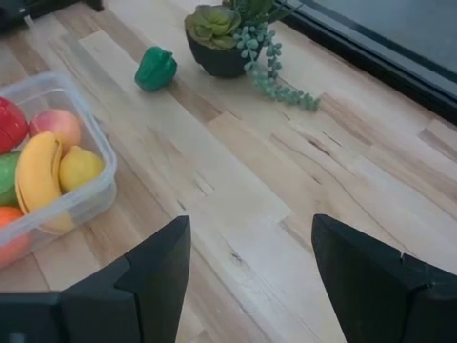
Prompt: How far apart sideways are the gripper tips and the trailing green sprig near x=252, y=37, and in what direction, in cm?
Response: 2.4 centimeters to the right

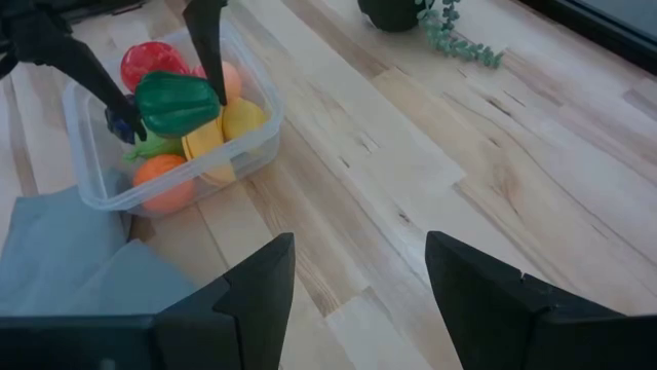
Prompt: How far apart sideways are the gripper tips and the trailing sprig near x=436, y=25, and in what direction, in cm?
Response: 10.8 centimeters to the right

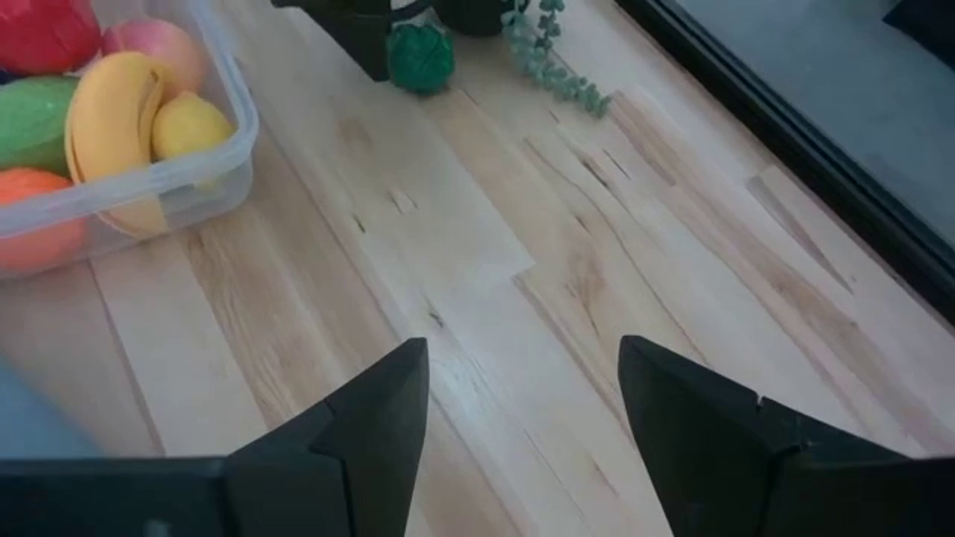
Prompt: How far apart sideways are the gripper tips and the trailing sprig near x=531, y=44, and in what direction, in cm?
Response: 2.9 centimeters to the right

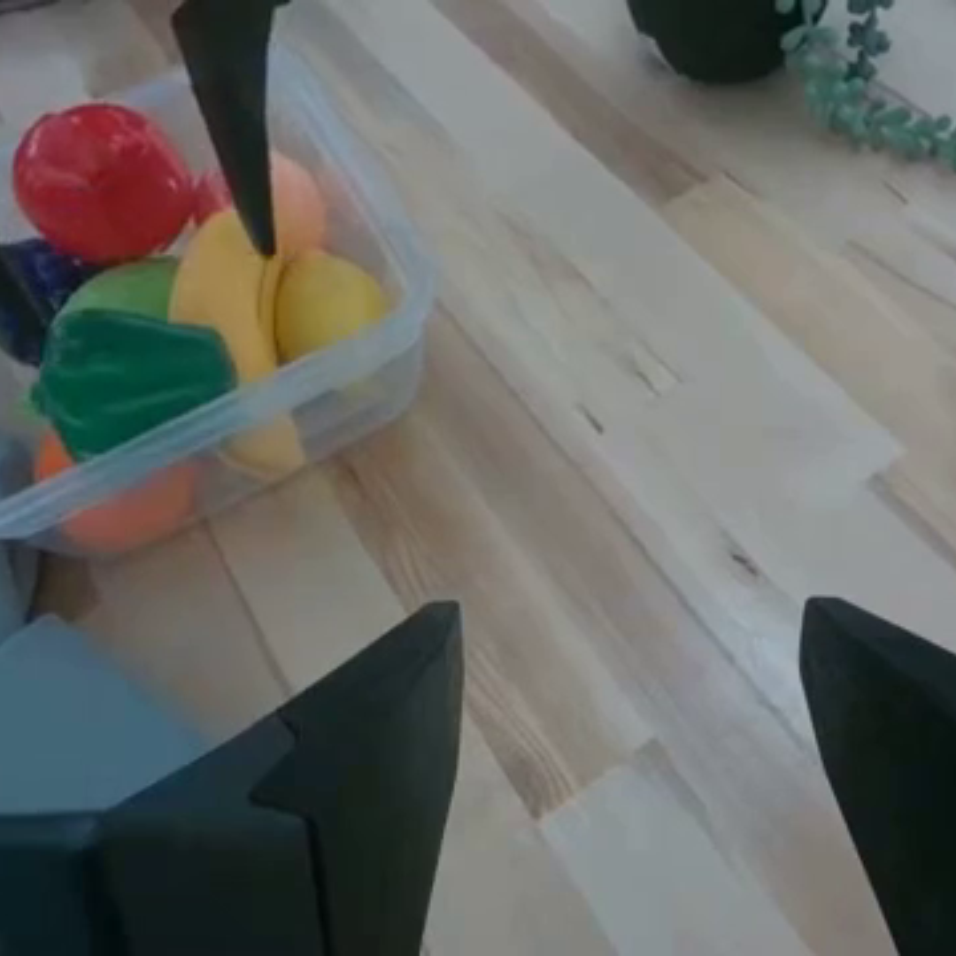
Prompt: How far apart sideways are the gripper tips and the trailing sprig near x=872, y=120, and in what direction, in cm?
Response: 12.7 centimeters to the right

